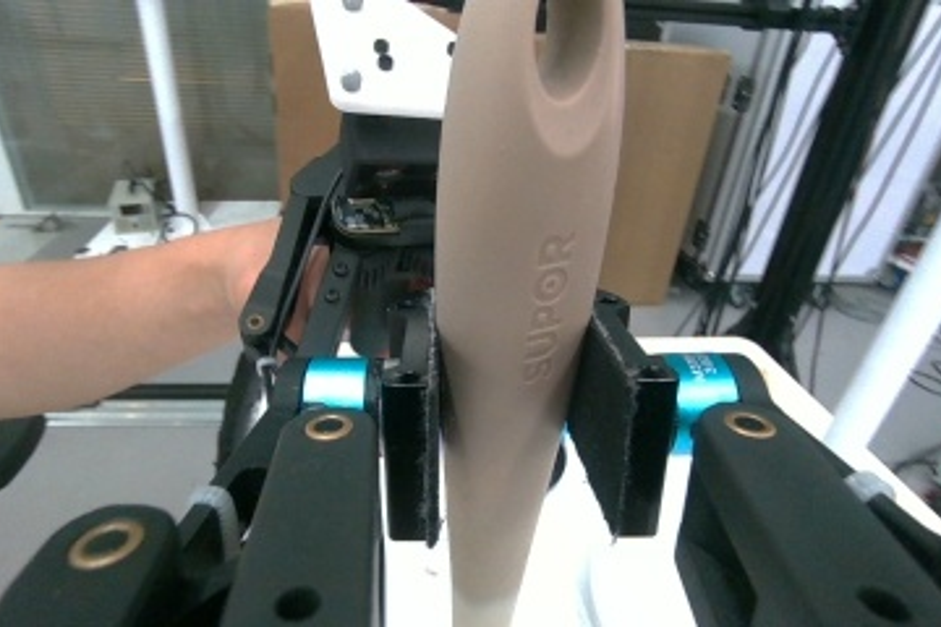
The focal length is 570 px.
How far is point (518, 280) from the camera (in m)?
0.078
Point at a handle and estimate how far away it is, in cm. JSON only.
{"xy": [531, 137], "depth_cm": 6.7}
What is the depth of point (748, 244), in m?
1.929
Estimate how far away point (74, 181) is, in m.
2.308
